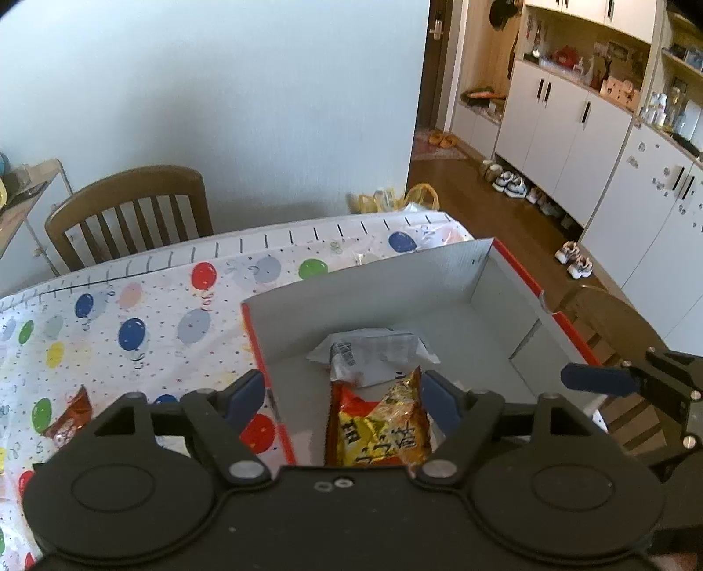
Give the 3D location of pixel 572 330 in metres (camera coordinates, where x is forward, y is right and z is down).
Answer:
(0.248, 0.208, 0.029)

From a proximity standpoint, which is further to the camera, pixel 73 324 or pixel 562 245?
pixel 562 245

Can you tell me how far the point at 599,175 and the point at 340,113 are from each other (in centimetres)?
144.2

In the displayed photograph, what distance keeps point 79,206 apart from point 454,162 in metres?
2.42

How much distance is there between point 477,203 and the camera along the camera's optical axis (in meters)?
1.90

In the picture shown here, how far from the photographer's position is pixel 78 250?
63.2cm

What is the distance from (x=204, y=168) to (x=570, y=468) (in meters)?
1.13

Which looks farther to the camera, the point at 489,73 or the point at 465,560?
the point at 489,73

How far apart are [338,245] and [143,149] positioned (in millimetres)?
818

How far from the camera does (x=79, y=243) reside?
62.9cm

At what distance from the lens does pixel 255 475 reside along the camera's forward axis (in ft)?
0.18

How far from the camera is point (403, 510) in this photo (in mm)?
49

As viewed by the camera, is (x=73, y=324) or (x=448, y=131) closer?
(x=73, y=324)

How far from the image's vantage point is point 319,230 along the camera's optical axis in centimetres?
48.2

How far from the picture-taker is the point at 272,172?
1041 millimetres

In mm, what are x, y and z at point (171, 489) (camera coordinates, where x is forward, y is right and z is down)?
(49, -34, 37)

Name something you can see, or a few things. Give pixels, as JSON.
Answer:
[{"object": "brown packet", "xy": [70, 417]}]

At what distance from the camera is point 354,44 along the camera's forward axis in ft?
2.53
